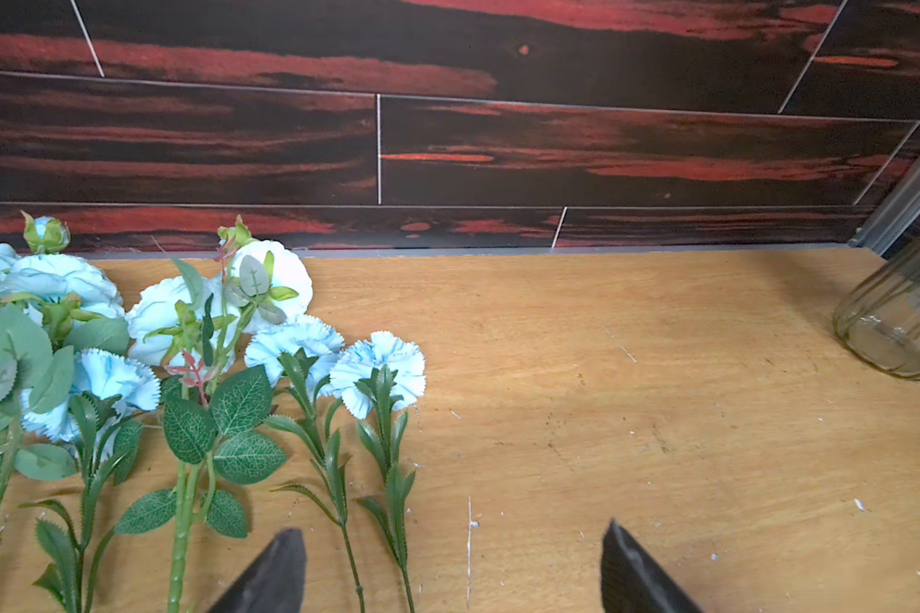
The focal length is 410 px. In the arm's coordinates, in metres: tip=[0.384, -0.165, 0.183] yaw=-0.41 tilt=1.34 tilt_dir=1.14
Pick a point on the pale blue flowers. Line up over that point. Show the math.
Pale blue flowers: at (118, 375)
Going straight down, the gripper lands: below the picture
Offset right in the picture ≈ -0.192 m
Offset up in the picture ≈ 0.136 m
Picture right, in the arm's axes = (cos(yaw), sin(yaw)) = (cos(-0.41), sin(-0.41)) = (0.917, -0.399)
Picture up, in the arm's axes = (-sin(yaw), cos(yaw)) = (0.399, 0.917)
Move = offset right × picture right + offset up × picture up = -0.192 × (0.917, -0.399) + 0.136 × (0.399, 0.917) = (-0.122, 0.201) m
Target = tip + move = (0.384, -0.165) + (-0.122, 0.201) = (0.262, 0.036) m
Distance to move = √((-0.122)² + 0.201²) = 0.235 m
Lined up to begin with (within 0.02 m)? 0.235 ≥ 0.02, so no
